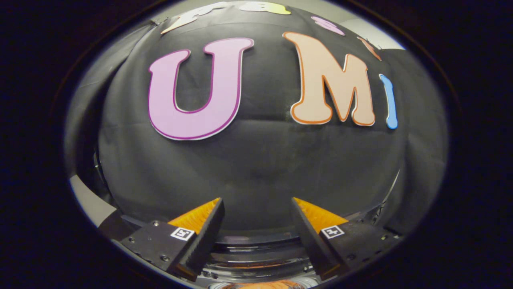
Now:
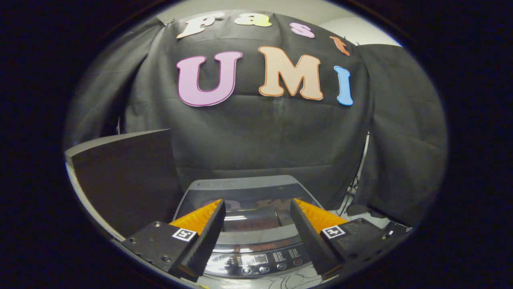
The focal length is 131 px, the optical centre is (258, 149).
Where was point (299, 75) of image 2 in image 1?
[350, 85]
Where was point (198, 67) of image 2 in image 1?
[177, 67]
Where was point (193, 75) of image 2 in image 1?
[170, 82]
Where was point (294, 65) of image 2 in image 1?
[341, 67]
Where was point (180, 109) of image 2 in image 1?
[152, 143]
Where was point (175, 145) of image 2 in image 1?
[156, 195]
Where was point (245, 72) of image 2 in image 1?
[260, 74]
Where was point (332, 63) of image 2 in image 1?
[375, 69]
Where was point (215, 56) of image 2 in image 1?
[206, 47]
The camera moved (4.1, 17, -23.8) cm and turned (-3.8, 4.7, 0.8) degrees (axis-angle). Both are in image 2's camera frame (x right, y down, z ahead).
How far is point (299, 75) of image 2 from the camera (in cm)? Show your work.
Match in image 1: (350, 85)
Lens distortion: too large to triangulate
Estimated depth ≈ 51.2 cm
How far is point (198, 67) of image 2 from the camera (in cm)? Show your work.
Match in image 1: (177, 67)
Lens distortion: too large to triangulate
Estimated depth ≈ 43.5 cm
